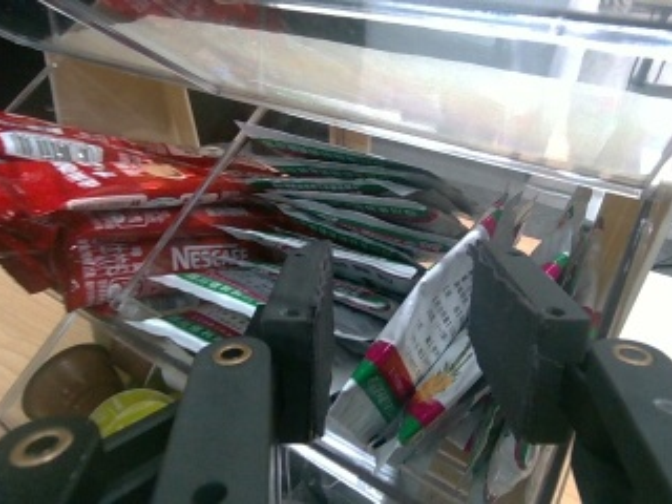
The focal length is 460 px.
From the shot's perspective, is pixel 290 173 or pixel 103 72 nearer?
pixel 290 173

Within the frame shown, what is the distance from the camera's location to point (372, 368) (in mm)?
117

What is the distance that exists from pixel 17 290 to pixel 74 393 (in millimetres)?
259

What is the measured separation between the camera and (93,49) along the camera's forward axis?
209mm

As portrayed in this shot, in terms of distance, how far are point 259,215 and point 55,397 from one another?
7.36 inches

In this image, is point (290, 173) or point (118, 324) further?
point (290, 173)

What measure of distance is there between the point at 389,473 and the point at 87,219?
0.11 m

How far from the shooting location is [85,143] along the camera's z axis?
17.7 centimetres

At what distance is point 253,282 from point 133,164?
0.189 feet

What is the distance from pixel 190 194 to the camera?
16.0 centimetres

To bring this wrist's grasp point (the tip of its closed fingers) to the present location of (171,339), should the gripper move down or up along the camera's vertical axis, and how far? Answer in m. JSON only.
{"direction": "down", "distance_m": 0.019}

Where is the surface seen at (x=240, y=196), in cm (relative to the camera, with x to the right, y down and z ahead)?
(-3.5, -2.1, 17.3)

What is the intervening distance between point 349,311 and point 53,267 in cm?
9.3

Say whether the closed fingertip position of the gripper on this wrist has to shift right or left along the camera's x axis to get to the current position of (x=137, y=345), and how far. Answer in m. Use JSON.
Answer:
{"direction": "left", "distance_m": 0.072}

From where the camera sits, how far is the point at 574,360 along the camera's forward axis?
0.07m

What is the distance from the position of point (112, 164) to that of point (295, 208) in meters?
0.06

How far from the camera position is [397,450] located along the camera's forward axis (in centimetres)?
10.7

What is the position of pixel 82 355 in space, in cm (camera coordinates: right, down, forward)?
(-15.0, 6.2, 28.1)

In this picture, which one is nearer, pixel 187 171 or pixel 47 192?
pixel 47 192

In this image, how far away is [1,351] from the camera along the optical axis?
1.326ft

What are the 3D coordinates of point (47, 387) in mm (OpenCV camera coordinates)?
(-163, 77, 269)

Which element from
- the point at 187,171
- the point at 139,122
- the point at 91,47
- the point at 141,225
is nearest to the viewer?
the point at 141,225

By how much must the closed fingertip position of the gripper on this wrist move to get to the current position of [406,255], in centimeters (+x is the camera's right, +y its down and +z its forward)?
(0.7, -0.5, 3.6)

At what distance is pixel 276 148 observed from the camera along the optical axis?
16.3cm

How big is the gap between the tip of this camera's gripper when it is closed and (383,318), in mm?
30

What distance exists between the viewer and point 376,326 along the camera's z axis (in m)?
0.14

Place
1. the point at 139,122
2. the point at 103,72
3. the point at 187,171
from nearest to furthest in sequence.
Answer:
the point at 187,171 → the point at 103,72 → the point at 139,122
